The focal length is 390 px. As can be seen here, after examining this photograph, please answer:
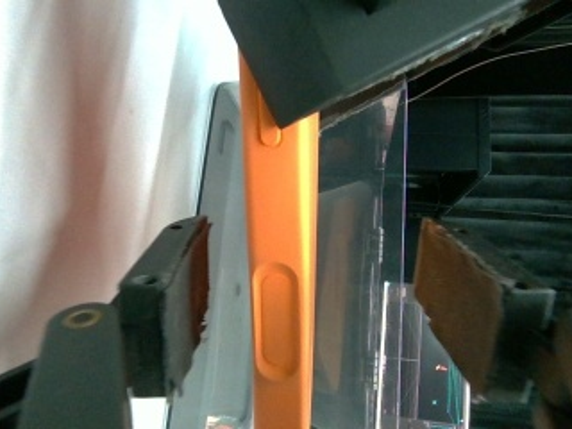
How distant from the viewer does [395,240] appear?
0.171 m

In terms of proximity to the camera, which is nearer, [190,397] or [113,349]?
[113,349]

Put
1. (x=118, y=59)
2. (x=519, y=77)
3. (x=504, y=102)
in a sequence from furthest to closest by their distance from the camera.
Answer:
(x=504, y=102) > (x=519, y=77) > (x=118, y=59)

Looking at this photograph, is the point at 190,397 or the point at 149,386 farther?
the point at 190,397

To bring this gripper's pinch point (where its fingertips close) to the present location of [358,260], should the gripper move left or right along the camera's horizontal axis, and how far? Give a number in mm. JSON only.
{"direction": "right", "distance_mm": 26}

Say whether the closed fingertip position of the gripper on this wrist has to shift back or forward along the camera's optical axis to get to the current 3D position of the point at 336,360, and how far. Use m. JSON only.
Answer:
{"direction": "forward", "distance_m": 0.053}

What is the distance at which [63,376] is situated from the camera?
0.164 feet

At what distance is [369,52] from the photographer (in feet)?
0.168

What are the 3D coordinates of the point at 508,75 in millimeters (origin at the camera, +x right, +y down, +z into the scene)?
(733, -457, 1294)

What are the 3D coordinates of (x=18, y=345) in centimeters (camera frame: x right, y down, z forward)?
(-6.5, 3.2, 9.2)

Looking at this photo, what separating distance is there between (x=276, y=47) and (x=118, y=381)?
0.049m

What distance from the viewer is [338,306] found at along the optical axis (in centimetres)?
16.9

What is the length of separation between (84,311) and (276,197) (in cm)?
3.7

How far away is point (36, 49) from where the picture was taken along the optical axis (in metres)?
0.093

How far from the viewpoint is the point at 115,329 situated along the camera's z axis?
2.35 inches

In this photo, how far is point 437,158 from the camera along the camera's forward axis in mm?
1346

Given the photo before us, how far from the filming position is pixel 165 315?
66mm

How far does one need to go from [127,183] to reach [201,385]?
0.122 m

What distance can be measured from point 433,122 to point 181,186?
135.6cm

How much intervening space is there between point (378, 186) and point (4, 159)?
0.139 m

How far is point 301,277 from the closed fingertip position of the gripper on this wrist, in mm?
42

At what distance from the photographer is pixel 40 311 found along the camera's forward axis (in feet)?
0.321

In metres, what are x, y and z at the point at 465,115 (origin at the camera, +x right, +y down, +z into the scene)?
(0.620, -0.343, 1.355)

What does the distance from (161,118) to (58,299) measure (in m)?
0.080

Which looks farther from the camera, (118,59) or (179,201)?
(179,201)

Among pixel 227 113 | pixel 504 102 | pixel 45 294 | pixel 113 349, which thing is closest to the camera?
pixel 113 349

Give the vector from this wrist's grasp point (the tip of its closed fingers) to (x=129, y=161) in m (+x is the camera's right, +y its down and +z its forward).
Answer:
(-0.060, -0.027, 0.021)
